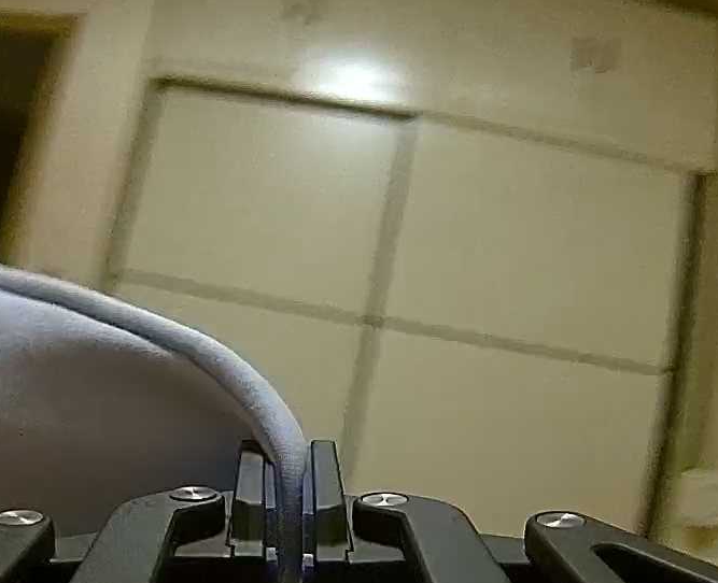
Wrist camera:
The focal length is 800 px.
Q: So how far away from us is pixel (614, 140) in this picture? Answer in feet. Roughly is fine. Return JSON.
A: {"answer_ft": 7}
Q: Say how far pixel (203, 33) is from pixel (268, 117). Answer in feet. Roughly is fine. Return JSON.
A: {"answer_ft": 1}
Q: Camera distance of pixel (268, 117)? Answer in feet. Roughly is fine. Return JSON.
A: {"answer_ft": 7}
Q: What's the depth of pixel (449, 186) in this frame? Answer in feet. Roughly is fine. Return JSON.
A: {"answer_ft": 7}
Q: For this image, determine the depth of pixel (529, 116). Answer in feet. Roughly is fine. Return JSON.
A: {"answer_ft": 7}
